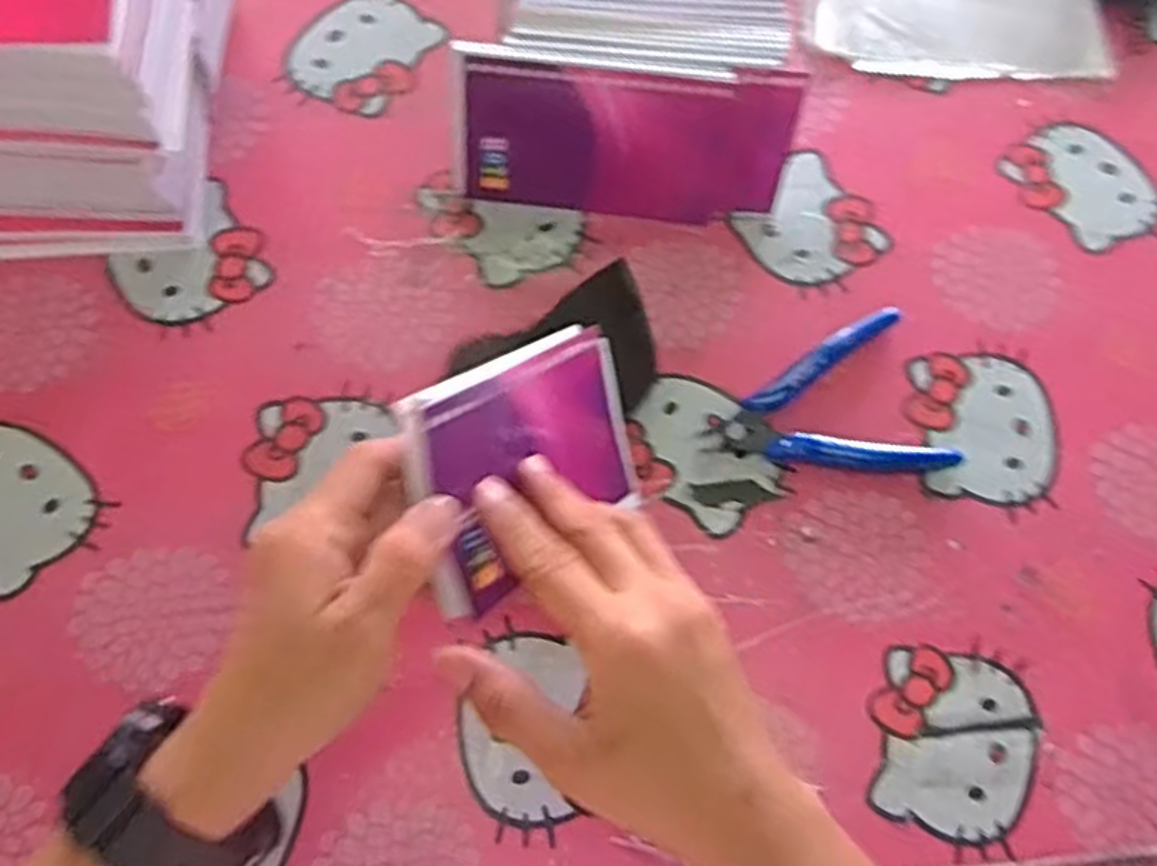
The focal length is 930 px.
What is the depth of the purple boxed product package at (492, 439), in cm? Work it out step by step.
Edges: (422, 388), (483, 614)
Actual size across the view ≈ 9.5 cm
Apparent size = sqrt((483 - 422)^2 + (614 - 388)^2) = 234 px
Depth = focal length * actual size / apparent size = 930 * 9.5 / 234 = 37.8 cm
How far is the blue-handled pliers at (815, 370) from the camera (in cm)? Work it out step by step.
Edges: (732, 452), (960, 452)
Actual size across the view ≈ 11.1 cm
Apparent size = 960 - 732 = 228 px
Depth = focal length * actual size / apparent size = 930 * 11.1 / 228 = 45.3 cm
